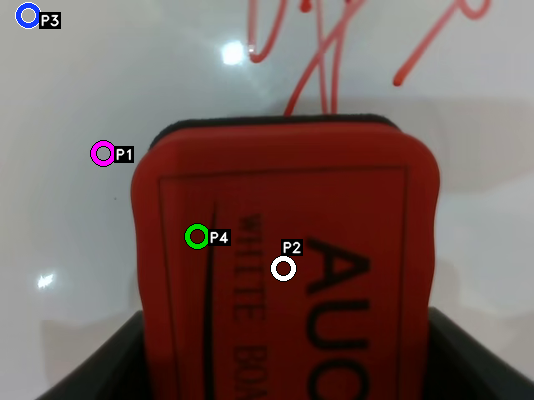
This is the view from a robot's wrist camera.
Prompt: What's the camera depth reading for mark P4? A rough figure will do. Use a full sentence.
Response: The z-distance from the camera to mark P4 is 86mm.

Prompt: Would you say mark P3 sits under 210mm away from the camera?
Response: Yes

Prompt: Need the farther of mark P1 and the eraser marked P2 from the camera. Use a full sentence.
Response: For mark P1 versus the eraser marked P2, the deeper object is mark P1.

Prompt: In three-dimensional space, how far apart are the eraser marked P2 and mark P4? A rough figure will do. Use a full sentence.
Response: The 3D distance between the eraser marked P2 and mark P4 comes to 16mm.

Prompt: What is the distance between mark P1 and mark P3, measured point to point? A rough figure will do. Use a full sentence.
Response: The real-world distance between mark P1 and mark P3 is approximately 37mm.

